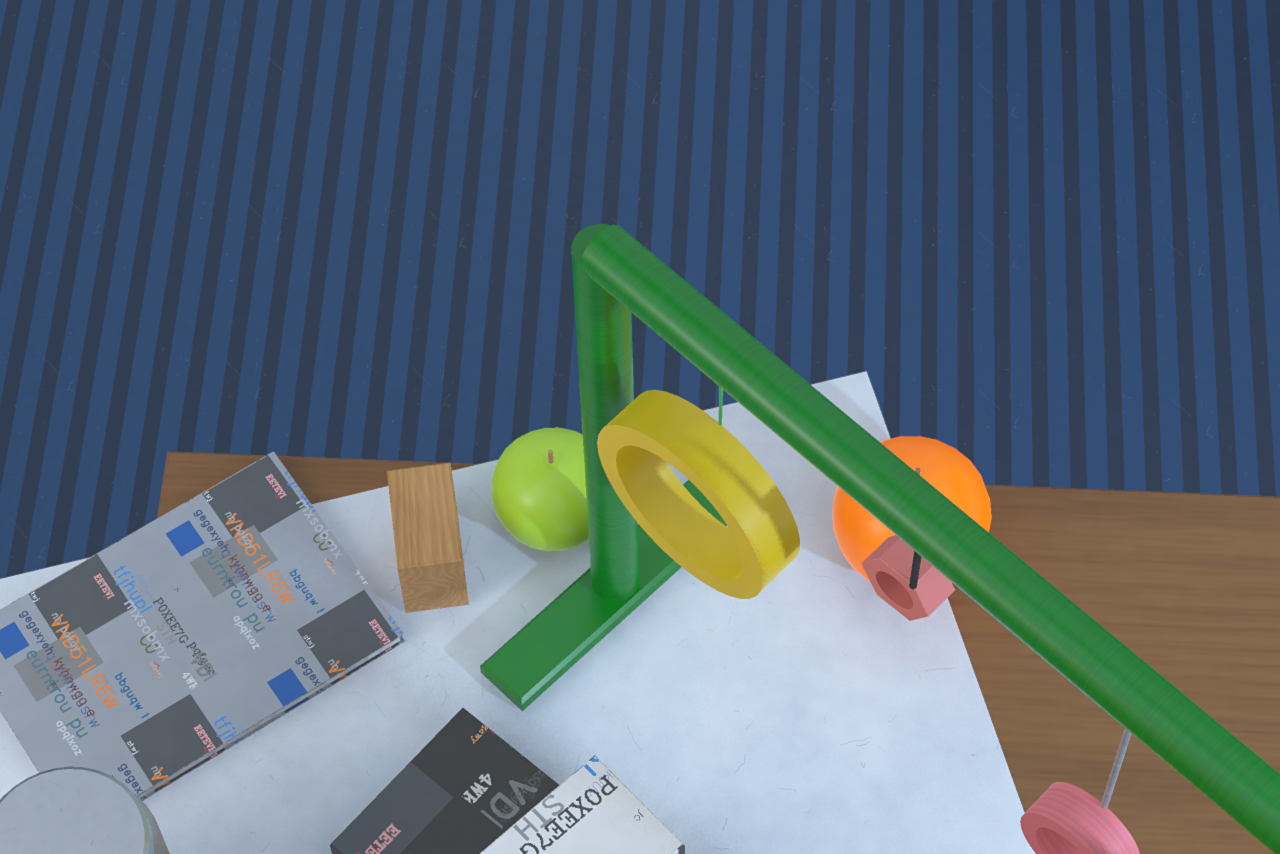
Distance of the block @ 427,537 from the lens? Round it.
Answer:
1.5 meters
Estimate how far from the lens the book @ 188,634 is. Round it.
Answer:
1.5 meters
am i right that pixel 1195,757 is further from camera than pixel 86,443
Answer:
no
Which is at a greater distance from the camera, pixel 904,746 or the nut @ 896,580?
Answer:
pixel 904,746
